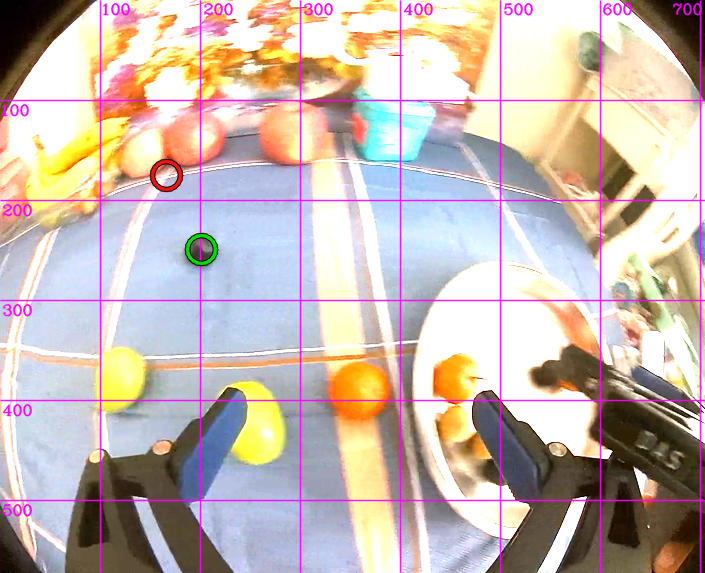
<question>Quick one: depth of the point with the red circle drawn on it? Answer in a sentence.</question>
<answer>Measured from the camera, the point with the red circle drawn on it is 24.6 centimeters away.</answer>
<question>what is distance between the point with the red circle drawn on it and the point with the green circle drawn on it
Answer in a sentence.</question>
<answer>The segment joining the point with the red circle drawn on it and the point with the green circle drawn on it has a length of 17.1 centimeters.</answer>
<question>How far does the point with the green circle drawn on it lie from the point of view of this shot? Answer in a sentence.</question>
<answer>From the lens, the point with the green circle drawn on it is about 19.2 centimeters away.</answer>
